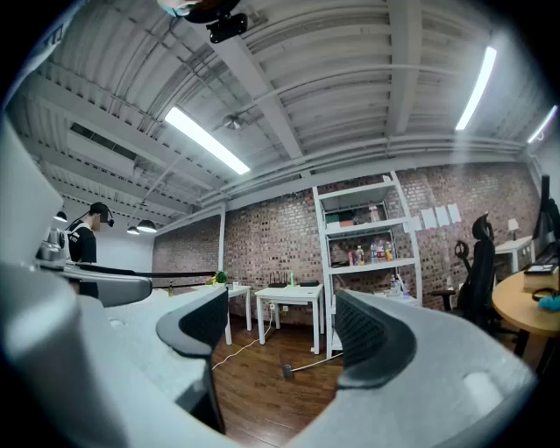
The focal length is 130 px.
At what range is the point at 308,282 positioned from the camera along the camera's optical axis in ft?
5.786

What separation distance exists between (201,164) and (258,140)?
1237 mm

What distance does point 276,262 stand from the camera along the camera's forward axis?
221.9 centimetres

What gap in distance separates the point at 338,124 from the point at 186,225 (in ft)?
15.412

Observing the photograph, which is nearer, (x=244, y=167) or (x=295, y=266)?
(x=244, y=167)

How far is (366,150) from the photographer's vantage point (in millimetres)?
1615

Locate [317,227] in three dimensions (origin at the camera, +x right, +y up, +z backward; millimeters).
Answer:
(600, -56, -2068)

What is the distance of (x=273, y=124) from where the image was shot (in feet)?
4.336

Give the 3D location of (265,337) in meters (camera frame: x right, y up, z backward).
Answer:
(-0.220, -1.655, -1.576)

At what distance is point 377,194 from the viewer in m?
1.425

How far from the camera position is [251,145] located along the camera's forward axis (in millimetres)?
1997

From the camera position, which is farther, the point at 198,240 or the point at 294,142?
the point at 198,240

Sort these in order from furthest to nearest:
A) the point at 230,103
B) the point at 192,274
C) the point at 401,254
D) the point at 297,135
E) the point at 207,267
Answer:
the point at 207,267 > the point at 192,274 > the point at 297,135 > the point at 401,254 > the point at 230,103

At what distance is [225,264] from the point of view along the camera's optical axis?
8.804 feet

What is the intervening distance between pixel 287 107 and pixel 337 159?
103.7 centimetres

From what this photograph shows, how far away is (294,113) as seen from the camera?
58.44 inches

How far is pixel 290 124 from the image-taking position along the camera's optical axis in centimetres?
150.7

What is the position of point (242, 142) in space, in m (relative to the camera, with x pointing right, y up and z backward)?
(-0.607, 1.310, -1.902)

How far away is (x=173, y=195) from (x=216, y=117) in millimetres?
2727

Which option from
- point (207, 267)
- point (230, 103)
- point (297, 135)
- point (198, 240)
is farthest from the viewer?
point (198, 240)

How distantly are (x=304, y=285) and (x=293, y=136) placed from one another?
6.619 ft

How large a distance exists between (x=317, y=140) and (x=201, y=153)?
2014 mm

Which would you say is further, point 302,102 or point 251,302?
point 251,302
